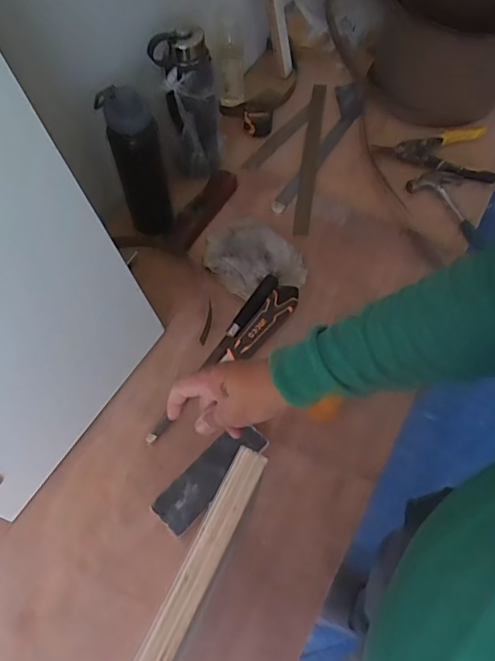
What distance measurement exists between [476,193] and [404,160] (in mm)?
152

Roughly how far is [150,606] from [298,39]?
1.255m

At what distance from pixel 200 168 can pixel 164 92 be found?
0.546 feet

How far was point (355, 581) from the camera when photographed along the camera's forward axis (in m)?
1.152

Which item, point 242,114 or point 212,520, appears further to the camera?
point 242,114

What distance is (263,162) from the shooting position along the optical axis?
106.2 centimetres

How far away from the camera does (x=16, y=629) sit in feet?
2.019

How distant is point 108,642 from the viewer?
60.5 centimetres

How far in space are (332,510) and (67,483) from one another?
0.378 metres

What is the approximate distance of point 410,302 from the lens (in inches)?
16.67

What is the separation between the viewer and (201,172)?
96.8 cm

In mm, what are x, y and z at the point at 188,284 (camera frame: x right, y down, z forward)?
(-99, -78, 829)

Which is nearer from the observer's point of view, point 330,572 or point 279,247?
point 330,572

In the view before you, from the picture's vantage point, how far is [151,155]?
79.0 cm

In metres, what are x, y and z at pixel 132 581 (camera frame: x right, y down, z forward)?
(-0.149, 0.324, 0.637)

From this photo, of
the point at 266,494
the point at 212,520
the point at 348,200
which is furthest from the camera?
the point at 348,200

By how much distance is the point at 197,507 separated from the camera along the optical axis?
2.180 feet

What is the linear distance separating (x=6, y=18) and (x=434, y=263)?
769 millimetres

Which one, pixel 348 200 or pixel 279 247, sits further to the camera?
pixel 348 200

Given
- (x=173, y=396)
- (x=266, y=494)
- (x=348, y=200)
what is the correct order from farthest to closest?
(x=348, y=200) → (x=266, y=494) → (x=173, y=396)

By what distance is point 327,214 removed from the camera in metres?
0.926

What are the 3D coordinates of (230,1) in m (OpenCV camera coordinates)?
(-0.033, -0.628, 0.942)

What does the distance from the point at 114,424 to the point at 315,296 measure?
1.234 ft
